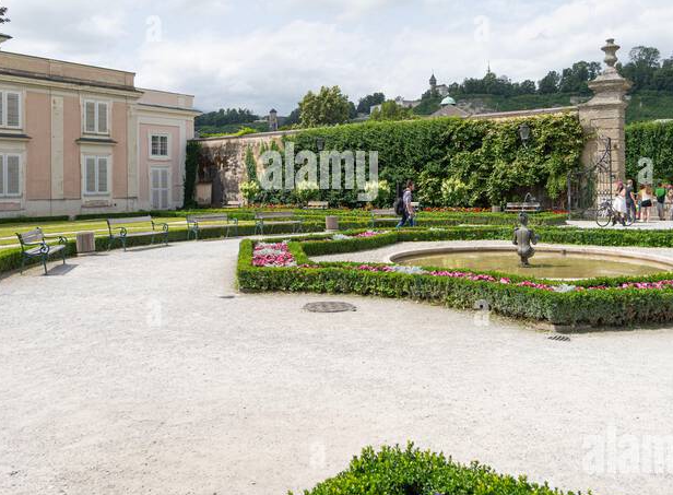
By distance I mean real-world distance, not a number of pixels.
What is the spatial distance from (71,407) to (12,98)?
2763cm

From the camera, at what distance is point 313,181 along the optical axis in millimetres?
34232

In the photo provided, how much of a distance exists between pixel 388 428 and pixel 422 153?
2656 cm

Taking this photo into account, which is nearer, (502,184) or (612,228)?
(612,228)

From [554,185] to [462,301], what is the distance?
62.0ft

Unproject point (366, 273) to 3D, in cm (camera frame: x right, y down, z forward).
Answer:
(52, 44, 1107)

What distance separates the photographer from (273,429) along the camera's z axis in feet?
17.2

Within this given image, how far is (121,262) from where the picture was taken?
15.1 m

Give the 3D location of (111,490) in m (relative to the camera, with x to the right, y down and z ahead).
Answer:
(-1.50, 1.61, 4.22)

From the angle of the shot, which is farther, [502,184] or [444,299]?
[502,184]

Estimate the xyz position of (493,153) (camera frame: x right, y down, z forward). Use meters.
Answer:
(7.10, -4.32, 28.63)

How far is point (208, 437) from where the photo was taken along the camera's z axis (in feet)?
16.7

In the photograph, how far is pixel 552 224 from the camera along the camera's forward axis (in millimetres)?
21783

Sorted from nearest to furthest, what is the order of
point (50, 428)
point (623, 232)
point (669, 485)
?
point (669, 485) < point (50, 428) < point (623, 232)

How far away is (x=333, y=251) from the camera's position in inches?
628

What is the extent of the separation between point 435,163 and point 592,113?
733 centimetres

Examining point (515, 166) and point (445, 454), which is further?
point (515, 166)

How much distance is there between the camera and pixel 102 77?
33.6 metres

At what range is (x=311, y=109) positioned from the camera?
2702 inches

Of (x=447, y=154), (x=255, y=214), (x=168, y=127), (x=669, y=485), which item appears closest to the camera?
(x=669, y=485)

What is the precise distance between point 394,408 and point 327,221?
54.9ft

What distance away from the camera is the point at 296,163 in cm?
3531

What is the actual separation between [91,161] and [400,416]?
30278mm
